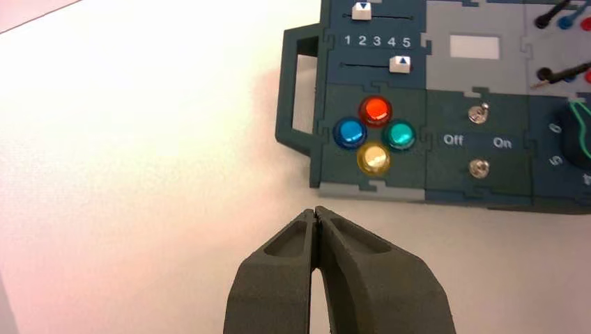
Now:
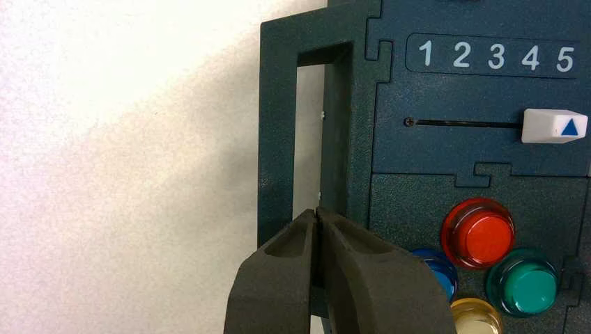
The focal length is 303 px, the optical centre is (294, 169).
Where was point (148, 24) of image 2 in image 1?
[238, 55]
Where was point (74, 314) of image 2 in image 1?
[177, 194]
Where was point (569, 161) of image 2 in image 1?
[404, 82]
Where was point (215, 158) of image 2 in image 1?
[261, 114]
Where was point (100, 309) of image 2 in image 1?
[191, 192]
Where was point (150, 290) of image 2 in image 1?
[219, 182]
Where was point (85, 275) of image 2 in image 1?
[188, 171]
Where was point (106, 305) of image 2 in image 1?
[195, 190]
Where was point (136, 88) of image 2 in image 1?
[228, 81]
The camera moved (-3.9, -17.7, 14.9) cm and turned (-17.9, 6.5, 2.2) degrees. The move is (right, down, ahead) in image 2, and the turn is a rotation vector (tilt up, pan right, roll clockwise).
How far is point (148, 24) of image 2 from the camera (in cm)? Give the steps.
Same point in image 1: (238, 55)
Lens distortion: small
Corrected for the turn = (238, 55) rotated by (17.9, -6.5, -2.2) degrees = (179, -75)
Parallax in y = -75 - 24 = -99 px
Pixels from centre = -75 - 169 = -244 px
Depth = (focal length · move down - pixels from centre · move ahead) / parallax = (303 · (-17.7) - (-244) · 14.9) / (-99) = (-5363.1 - (-3635.6)) / (-99) = -1727.5 / (-99) = 17.4 cm
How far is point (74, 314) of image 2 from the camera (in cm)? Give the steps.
Same point in image 1: (177, 194)
Lens distortion: small
Corrected for the turn = (177, 194) rotated by (17.9, -6.5, -2.2) degrees = (131, 102)
Parallax in y = 102 - 314 = -212 px
Pixels from centre = 102 - 169 = -67 px
Depth = (focal length · move down - pixels from centre · move ahead) / parallax = (303 · (-17.7) - (-67) · 14.9) / (-212) = (-5363.1 - (-998.3)) / (-212) = -4364.8 / (-212) = 20.6 cm
